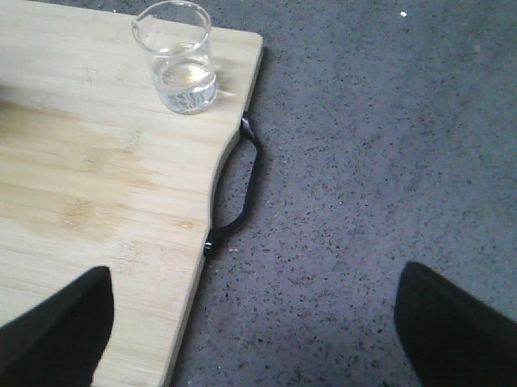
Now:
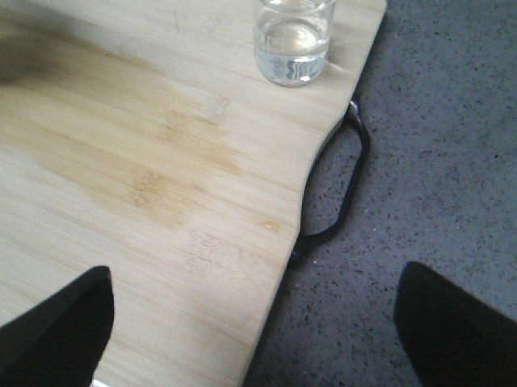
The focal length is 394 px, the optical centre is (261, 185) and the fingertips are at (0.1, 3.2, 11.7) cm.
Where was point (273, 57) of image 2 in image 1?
[171, 93]
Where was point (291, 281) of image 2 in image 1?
[211, 268]
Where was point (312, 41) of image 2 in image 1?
[201, 74]
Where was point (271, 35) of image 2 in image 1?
[167, 76]
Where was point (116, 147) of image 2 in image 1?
[45, 184]
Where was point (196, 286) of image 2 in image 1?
[127, 283]
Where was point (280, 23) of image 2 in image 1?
[174, 65]
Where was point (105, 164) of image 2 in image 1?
[37, 200]
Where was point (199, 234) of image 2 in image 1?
[125, 241]
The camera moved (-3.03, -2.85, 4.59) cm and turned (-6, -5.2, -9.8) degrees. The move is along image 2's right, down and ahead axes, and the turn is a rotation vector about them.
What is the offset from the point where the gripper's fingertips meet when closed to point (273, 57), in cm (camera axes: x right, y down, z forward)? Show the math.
In image 1: (171, 93)
Lens distortion: small
With the camera's turn undone = (171, 93) rotated by (6, 5.2, 9.8) degrees = (226, 39)
Shift in x = 226 − 273 = -47 px
Pixels from centre = 226 − 261 = -35 px
Depth = (focal length × move right − pixels from centre × move ahead) / shift = (394 × (-3.03) − (-35) × 4.59) / (-47) = (-1193.82 − (-160.65)) / (-47) = -1033.17 / (-47) = 22.0 cm
Right of the camera = (x − centre x) × depth / focal length = (273 − 261) × 22.0 / 394 = 0.7 cm
Down from the camera = (y − centre y) × depth / focal length = (57 − 185) × 22.0 / 394 = -7.1 cm
From the fingertips = (right, down, depth) − fingertips = (0.7, -7.1, 22.0) − (0.1, 3.2, 11.7) = (0.6, -10.3, 10.3) cm
Between the fingers? no
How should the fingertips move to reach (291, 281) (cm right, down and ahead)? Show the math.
In image 1: (211, 268)
Lens distortion: small
With the camera's turn undone = (211, 268) rotated by (6, 5.2, 9.8) degrees = (238, 219)
Shift in y = 219 − 281 = -62 px
Pixels from centre = 219 − 185 = 34 px
Depth = (focal length × move down − pixels from centre × move ahead) / shift = (394 × (-2.85) − 34 × 4.59) / (-62) = (-1122.9 − 156.06) / (-62) = -1278.96 / (-62) = 20.6 cm
Right of the camera = (x − centre x) × depth / focal length = (291 − 261) × 20.6 / 394 = 1.6 cm
Down from the camera = (y − centre y) × depth / focal length = (281 − 185) × 20.6 / 394 = 5.0 cm
From the fingertips = (right, down, depth) − fingertips = (1.6, 5.0, 20.6) − (0.1, 3.2, 11.7) = (1.5, 1.8, 8.9) cm
Between the fingers? no
